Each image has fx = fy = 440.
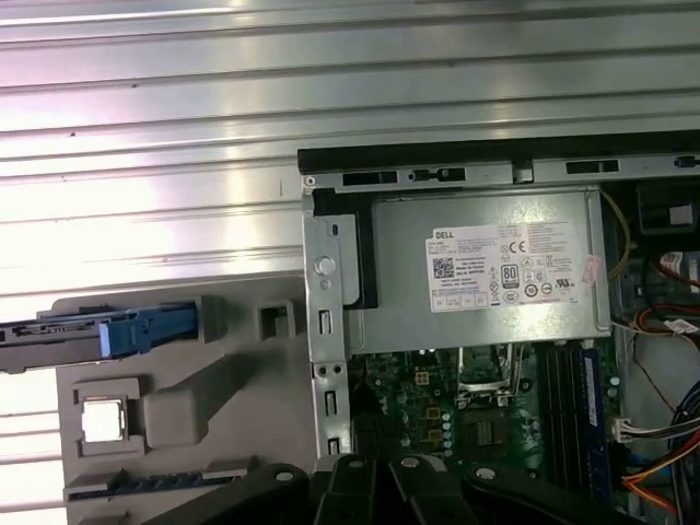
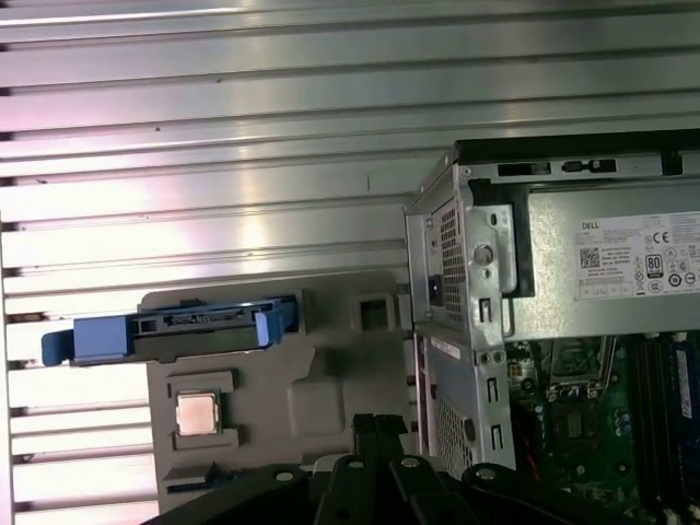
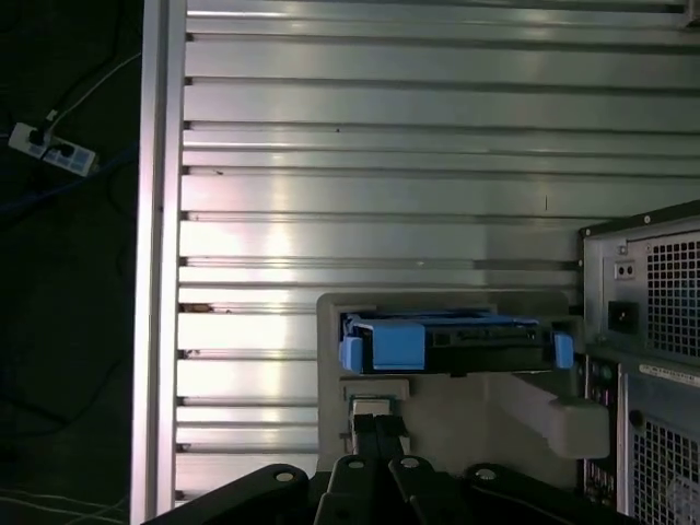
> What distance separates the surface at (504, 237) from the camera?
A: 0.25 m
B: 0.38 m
B
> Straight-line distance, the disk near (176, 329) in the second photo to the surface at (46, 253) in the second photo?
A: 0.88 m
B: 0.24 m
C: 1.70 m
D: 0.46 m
B
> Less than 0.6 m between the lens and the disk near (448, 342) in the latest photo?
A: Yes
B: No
A
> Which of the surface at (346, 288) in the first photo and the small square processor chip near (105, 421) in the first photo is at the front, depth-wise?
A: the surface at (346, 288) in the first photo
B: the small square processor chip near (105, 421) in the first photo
A
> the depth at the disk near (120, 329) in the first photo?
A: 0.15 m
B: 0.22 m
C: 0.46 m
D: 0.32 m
B
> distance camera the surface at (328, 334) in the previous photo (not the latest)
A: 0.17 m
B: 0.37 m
B
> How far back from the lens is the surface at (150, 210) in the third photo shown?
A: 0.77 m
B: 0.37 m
B
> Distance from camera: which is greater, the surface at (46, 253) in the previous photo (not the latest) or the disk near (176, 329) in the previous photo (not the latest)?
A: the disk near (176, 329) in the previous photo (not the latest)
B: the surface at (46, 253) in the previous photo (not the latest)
B
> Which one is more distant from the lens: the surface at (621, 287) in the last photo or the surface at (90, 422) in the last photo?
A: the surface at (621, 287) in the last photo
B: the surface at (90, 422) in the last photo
B
